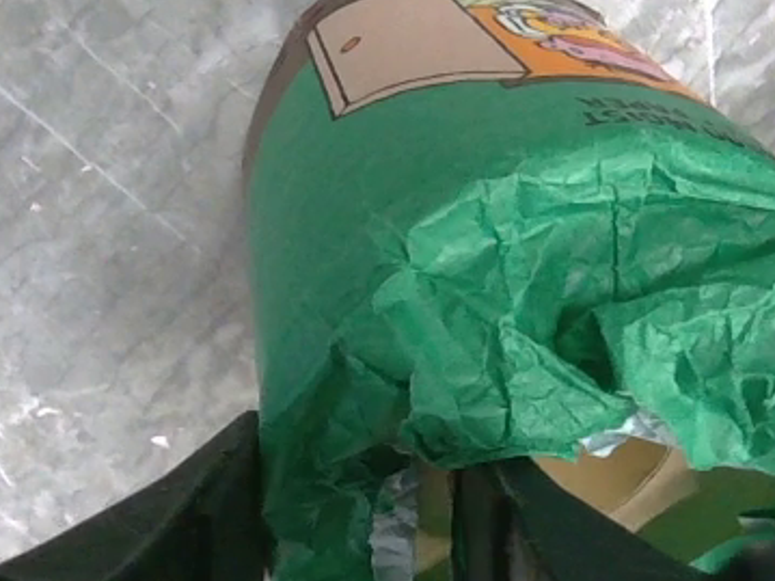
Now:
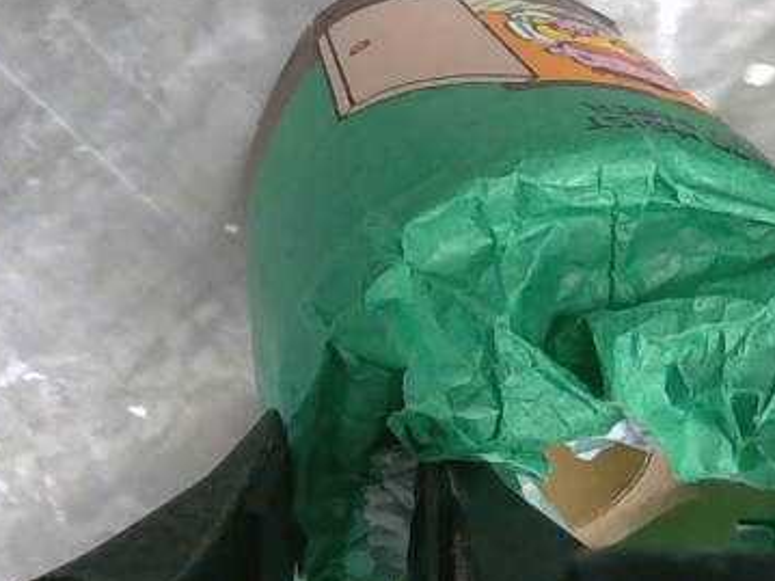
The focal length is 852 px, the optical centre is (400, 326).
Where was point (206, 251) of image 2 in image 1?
[224, 269]
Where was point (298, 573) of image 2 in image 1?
moved
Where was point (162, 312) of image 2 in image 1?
[181, 336]
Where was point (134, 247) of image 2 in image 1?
[148, 269]
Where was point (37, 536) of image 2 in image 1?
hidden
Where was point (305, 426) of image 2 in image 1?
moved
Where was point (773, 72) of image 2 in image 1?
out of view
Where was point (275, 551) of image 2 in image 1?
on the gripper
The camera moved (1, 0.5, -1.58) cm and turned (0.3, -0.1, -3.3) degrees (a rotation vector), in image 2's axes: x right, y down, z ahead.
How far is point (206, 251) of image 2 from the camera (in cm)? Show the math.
Same point in image 1: (224, 269)
Lens distortion: small
Corrected for the turn = (224, 269) rotated by (-0.3, 0.1, 3.3) degrees = (229, 264)
Disparity in x = 229 - 206 = 23 px
Pixels from centre = 229 - 400 = -171 px
Depth = (focal length · move right - pixels from centre · move ahead) / disparity = (852 · 1 - (-171) · (-1.58)) / 23 = (852 - 270.18) / 23 = 581.82 / 23 = 25.3 cm
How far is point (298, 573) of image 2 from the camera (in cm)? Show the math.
Same point in image 1: it moved, so can't triangulate
Estimated depth ≈ 13.2 cm
